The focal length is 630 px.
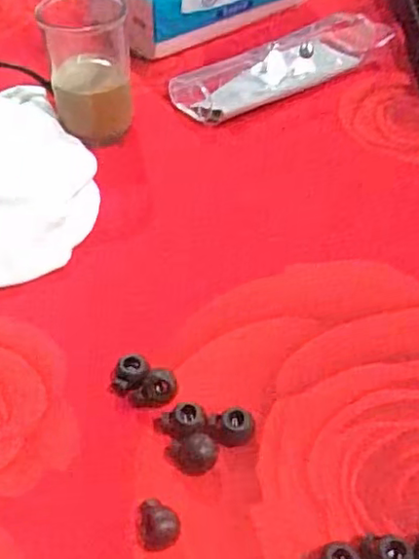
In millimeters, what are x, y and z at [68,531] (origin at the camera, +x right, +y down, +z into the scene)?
(-56, 100, 242)

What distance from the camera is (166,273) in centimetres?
33.8

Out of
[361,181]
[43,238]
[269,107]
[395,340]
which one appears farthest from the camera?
[269,107]

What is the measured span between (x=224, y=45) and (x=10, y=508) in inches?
15.43

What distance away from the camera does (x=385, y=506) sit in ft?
0.823

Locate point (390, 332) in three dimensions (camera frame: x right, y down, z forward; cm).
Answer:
(8.6, 2.6, 30.7)

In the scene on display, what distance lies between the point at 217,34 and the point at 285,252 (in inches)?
9.27

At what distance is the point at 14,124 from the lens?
0.385 m

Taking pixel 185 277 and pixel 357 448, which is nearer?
pixel 357 448

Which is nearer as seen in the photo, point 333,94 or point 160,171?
point 160,171

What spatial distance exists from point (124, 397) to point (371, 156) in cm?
21.9

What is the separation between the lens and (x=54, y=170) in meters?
0.352

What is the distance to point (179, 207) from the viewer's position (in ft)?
1.217

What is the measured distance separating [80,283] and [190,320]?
0.064 meters

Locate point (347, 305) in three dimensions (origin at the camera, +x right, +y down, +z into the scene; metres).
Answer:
(0.068, 0.013, 0.317)

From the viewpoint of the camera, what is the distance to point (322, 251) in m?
0.342

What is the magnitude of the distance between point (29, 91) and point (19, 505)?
0.887 ft

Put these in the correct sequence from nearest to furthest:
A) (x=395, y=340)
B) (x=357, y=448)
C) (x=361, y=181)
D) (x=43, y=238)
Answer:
(x=357, y=448), (x=395, y=340), (x=43, y=238), (x=361, y=181)

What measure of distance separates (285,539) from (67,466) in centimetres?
9.4

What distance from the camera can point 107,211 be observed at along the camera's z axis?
1.223ft

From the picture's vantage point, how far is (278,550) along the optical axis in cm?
23.9

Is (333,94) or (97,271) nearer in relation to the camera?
(97,271)

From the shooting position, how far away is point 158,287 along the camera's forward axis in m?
0.331
